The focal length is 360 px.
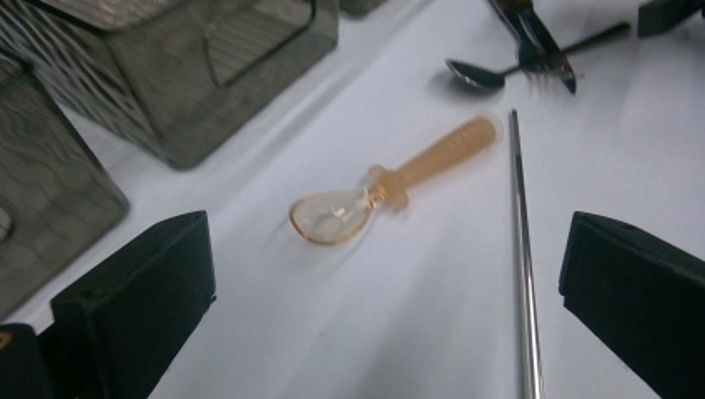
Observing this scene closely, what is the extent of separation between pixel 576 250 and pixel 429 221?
0.320 ft

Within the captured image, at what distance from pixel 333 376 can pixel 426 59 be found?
215mm

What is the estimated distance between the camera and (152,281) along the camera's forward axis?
0.066 m

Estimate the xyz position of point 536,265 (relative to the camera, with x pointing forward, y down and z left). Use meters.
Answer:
(0.167, 0.030, -0.085)

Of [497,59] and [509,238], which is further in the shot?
[497,59]

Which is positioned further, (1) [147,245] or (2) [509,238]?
(2) [509,238]

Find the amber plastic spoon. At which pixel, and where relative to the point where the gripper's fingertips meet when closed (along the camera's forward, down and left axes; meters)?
[366, 203], offset (0.064, -0.006, 0.003)

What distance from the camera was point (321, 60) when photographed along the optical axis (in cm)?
24.9

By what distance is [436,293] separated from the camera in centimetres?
15.6

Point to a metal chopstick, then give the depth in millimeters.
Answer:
[522, 275], 163 millimeters

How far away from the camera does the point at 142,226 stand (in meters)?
0.168

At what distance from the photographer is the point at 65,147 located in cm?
13.2

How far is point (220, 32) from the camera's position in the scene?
6.37 inches

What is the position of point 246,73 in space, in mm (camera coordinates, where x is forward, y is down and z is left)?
(190, -67, 56)

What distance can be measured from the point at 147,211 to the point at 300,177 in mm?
76

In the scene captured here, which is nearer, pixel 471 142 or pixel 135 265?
pixel 135 265

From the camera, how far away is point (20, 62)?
0.374ft

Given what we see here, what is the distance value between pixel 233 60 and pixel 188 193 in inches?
2.74

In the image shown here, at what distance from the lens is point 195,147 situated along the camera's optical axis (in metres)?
0.183
